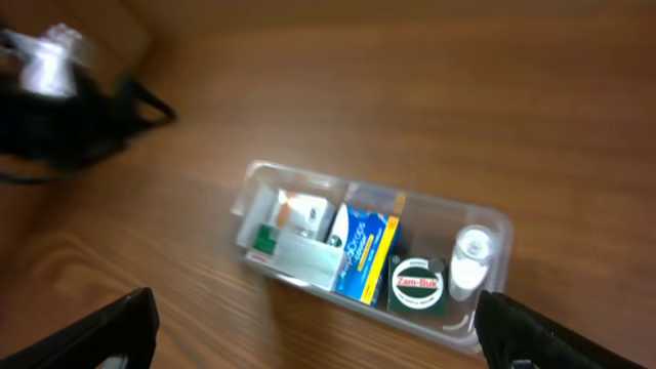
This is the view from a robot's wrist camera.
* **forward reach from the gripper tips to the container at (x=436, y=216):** 0.31 meters
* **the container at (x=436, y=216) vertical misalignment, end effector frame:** 0.15 meters down
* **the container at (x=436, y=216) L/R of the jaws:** Right
